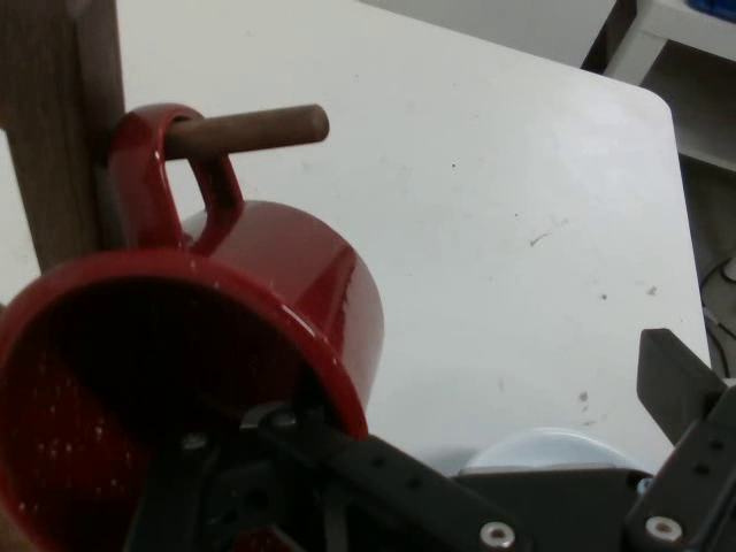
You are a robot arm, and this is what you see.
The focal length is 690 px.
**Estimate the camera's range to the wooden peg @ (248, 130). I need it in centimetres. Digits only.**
16.7

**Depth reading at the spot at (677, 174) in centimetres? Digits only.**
67.3

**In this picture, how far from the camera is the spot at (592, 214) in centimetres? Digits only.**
61.2

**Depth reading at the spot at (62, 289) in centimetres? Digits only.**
15.1

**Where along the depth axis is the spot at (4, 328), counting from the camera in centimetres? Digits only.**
15.5

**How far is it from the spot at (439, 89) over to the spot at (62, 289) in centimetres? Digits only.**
56.4

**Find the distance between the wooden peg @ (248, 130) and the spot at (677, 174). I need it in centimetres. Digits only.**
60.5

